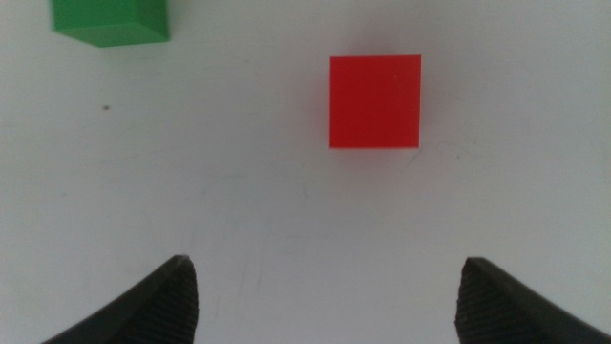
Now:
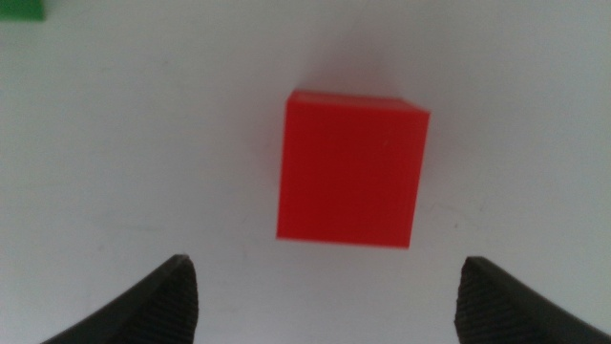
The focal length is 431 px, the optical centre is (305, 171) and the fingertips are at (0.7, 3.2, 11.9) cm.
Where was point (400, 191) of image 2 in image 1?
[408, 109]
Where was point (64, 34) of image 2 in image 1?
[182, 48]
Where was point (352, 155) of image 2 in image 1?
[374, 88]
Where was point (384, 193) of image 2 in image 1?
[397, 111]
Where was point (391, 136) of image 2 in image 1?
[398, 73]
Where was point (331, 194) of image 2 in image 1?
[363, 115]
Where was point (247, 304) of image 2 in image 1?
[309, 230]
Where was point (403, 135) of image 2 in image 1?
[406, 72]
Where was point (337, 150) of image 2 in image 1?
[364, 86]
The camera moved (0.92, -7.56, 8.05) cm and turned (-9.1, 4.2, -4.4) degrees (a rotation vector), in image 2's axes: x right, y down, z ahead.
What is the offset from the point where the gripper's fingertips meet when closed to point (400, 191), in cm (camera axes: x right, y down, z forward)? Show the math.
Same point in image 1: (408, 109)
Lens distortion: small
Corrected for the turn = (408, 109) rotated by (9.1, -4.2, 4.4) degrees = (385, 46)
Parallax in y = 46 − 191 = -145 px
Pixels from centre = 46 − 171 = -125 px
Depth = (focal length × move down − pixels from centre × move ahead) / parallax = (431 × (-7.56) − (-125) × 8.05) / (-145) = (-3258.36 − (-1006.25)) / (-145) = -2252.11 / (-145) = 15.5 cm
Right of the camera = (x − centre x) × depth / focal length = (400 − 305) × 15.5 / 431 = 3.4 cm
Down from the camera = (y − centre y) × depth / focal length = (191 − 171) × 15.5 / 431 = 0.7 cm
Offset = (right, down, depth) − fingertips = (3.4, 0.7, 15.5) − (0.7, 3.2, 11.9) = (2.7, -2.5, 3.6) cm
Would the fingertips close on that exact spot? no
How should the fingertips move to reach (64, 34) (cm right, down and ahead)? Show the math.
Same point in image 1: (182, 48)
Lens distortion: small
Corrected for the turn = (182, 48) rotated by (9.1, -4.2, 4.4) degrees = (151, -46)
Parallax in x = 151 − 64 = 87 px
Pixels from centre = 151 − 305 = -154 px
Depth = (focal length × move right − pixels from centre × move ahead) / parallax = (431 × 0.92 − (-154) × 8.05) / 87 = (396.52 − (-1239.7)) / 87 = 1636.22 / 87 = 18.8 cm
Right of the camera = (x − centre x) × depth / focal length = (64 − 305) × 18.8 / 431 = -10.5 cm
Down from the camera = (y − centre y) × depth / focal length = (34 − 171) × 18.8 / 431 = -6.0 cm
Offset = (right, down, depth) − fingertips = (-10.5, -6.0, 18.8) − (0.7, 3.2, 11.9) = (-11.2, -9.2, 6.9) cm
Would the fingertips close on that exact spot? no
